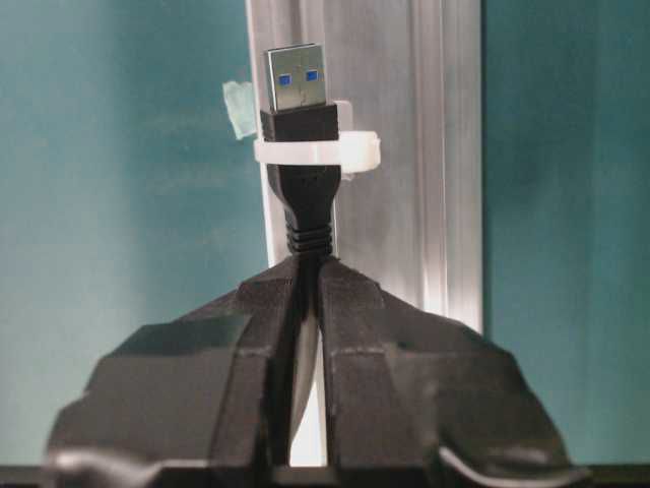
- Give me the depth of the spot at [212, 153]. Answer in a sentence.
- Looking through the camera, the spot at [212, 153] is about 19.9 centimeters away.
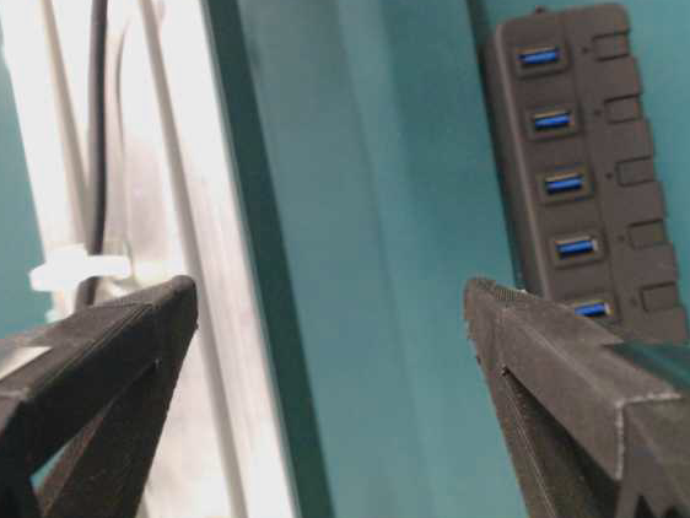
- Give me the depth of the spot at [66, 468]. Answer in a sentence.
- Looking through the camera, the spot at [66, 468] is about 11.4 centimeters away.
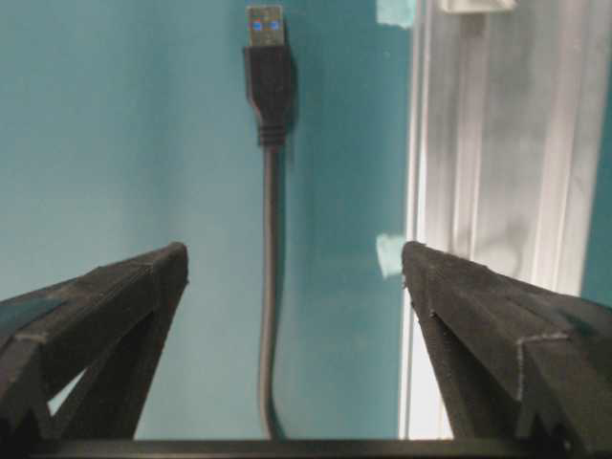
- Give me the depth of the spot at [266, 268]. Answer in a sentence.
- Looking through the camera, the spot at [266, 268] is about 24.5 centimeters away.
